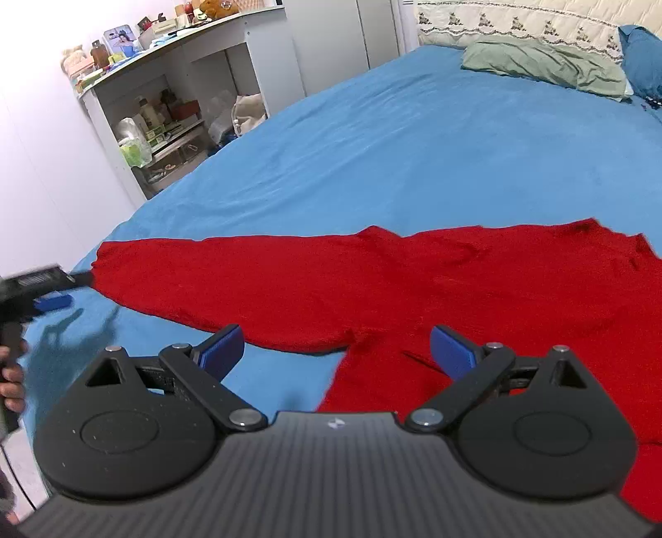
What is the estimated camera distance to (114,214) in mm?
976

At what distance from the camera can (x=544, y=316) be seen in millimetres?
210

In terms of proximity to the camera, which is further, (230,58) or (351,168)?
(230,58)

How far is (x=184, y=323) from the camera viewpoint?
0.281m

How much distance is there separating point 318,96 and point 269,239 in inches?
20.42

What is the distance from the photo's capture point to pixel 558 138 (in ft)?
1.405

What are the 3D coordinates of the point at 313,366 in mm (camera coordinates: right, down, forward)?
(-17, 83, 230)

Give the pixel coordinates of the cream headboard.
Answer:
(516, 20)

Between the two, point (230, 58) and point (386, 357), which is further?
point (230, 58)

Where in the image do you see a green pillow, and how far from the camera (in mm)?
(542, 66), 682 mm

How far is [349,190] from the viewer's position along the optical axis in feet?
1.289

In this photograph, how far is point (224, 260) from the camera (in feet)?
1.097

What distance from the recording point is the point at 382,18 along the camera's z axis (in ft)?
3.959

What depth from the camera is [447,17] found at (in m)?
1.039

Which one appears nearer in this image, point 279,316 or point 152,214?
point 279,316

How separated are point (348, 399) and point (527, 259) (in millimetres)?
209

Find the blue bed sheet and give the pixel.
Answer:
(413, 145)

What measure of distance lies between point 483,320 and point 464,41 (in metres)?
1.439

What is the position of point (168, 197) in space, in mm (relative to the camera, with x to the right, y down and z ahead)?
(-283, -105, 461)

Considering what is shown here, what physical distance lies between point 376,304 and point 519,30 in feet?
4.712
